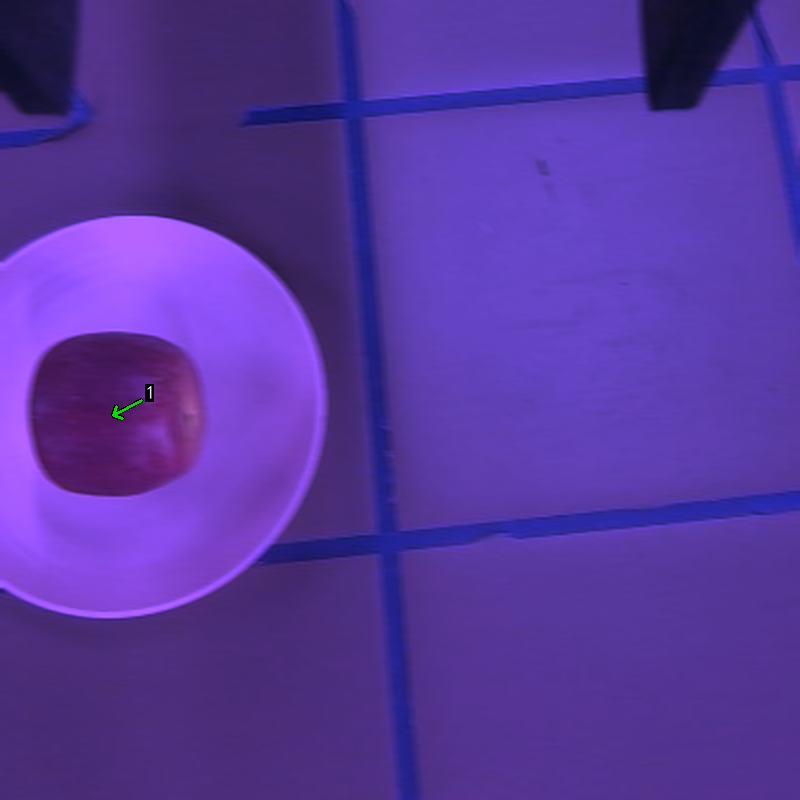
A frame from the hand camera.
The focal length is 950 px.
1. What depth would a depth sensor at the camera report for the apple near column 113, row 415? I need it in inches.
16.0 in
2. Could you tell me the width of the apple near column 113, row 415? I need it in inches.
3.0 in
